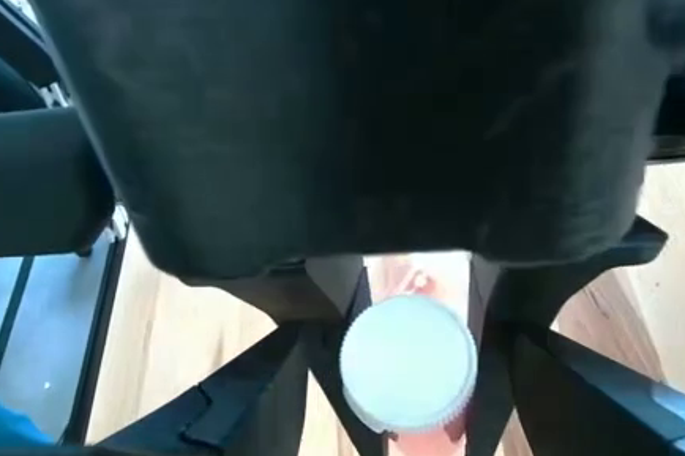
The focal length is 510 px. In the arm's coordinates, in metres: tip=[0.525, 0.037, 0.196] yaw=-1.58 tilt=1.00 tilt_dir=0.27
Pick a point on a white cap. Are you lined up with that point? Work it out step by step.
White cap: at (408, 358)
Where the gripper would land if lowered vertically: (416, 338)
Gap right in the picture ≈ 0.002 m
Gap up in the picture ≈ -0.009 m
Picture right, in the arm's axes = (cos(yaw), sin(yaw)) = (cos(-1.58), sin(-1.58)) = (-0.009, -1.000)
Picture up, in the arm's axes = (-sin(yaw), cos(yaw)) = (1.000, -0.009)
Move = gap right · picture right + gap up · picture up = 0.002 · (-0.009, -1.000) + (-0.009) · (1.000, -0.009) = (-0.009, -0.002) m
New position = tip + move = (0.525, 0.037) + (-0.009, -0.002) = (0.516, 0.035) m
Distance to move = √((-0.009)² + (-0.002)²) = 0.009 m
Lined up (within 0.02 m)? 0.009 < 0.02, so yes
